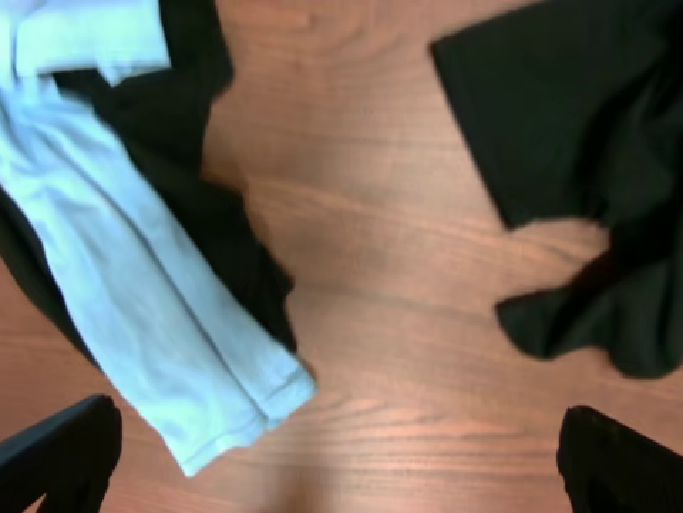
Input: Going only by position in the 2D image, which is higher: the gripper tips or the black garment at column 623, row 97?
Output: The black garment at column 623, row 97
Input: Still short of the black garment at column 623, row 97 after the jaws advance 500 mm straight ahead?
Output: No
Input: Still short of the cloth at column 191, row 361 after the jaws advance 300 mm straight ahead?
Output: No
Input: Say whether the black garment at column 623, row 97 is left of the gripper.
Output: No
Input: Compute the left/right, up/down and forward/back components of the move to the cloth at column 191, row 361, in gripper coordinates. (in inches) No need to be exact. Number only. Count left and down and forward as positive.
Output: (4, 6, 8)
